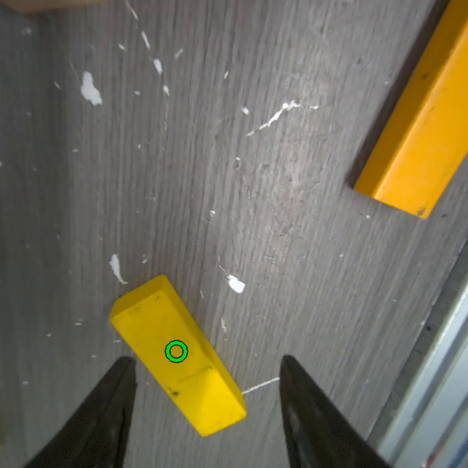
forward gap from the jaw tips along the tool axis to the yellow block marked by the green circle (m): 0.025
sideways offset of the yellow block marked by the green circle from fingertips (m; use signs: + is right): -0.012
